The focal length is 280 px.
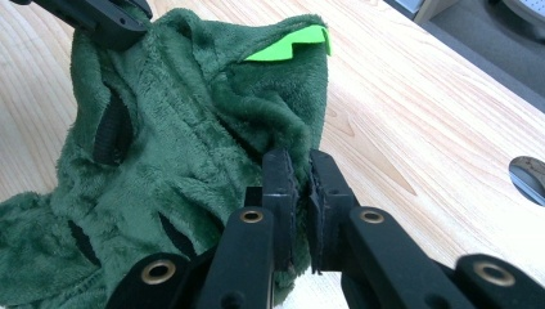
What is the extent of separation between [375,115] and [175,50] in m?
0.198

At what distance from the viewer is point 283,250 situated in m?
0.077

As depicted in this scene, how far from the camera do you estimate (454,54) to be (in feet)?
1.061

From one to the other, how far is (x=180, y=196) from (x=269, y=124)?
0.045m

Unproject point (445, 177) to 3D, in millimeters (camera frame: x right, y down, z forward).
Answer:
(152, 20, 244)

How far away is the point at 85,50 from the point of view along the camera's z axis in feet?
0.472

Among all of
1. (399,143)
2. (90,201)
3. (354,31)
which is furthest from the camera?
(354,31)

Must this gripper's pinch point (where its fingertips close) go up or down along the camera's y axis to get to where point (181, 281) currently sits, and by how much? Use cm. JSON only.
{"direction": "down", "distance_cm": 1.8}

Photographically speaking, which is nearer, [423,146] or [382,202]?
[382,202]

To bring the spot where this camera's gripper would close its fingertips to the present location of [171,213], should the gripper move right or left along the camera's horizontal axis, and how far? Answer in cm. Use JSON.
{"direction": "left", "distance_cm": 4.7}

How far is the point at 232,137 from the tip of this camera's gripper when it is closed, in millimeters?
29

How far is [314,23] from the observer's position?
0.385 feet

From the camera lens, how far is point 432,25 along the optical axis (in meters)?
1.248

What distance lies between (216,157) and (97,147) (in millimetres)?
67

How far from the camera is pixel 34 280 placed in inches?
6.18

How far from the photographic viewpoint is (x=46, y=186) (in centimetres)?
20.7

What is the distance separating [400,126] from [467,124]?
0.072 meters

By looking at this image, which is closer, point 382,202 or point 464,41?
point 382,202

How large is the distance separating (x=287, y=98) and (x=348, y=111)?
16.8 cm

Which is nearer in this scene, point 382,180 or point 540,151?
point 382,180

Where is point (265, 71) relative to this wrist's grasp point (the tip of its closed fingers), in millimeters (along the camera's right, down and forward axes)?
(-12, -42, 8)

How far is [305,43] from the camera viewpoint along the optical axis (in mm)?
120

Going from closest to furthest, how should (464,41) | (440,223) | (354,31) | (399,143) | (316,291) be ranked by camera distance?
(316,291)
(440,223)
(399,143)
(354,31)
(464,41)

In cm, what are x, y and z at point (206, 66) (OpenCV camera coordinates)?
(-3.1, -4.2, 13.3)

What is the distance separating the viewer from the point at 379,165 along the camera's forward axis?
24.3 centimetres

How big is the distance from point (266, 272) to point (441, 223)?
221 mm

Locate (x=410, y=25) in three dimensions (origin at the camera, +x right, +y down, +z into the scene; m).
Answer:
(0.170, -0.158, 0.341)
